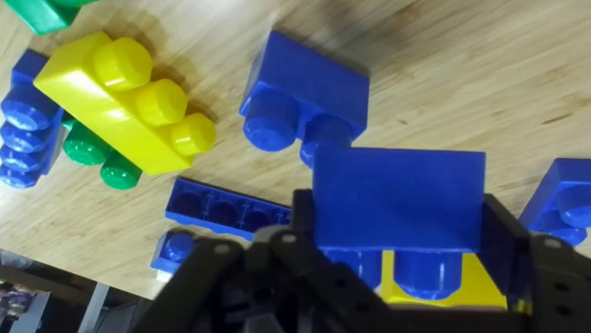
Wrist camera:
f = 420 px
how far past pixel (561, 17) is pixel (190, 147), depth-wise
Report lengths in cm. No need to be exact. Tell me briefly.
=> Behind pixel (561, 17), at a greater camera distance, sits pixel (190, 147), by 9 cm.
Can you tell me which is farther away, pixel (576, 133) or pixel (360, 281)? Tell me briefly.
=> Of pixel (576, 133) and pixel (360, 281), the more distant from the viewpoint is pixel (576, 133).
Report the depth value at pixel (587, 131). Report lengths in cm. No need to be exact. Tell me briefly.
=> The range from the camera to pixel (587, 131) is 25 cm.
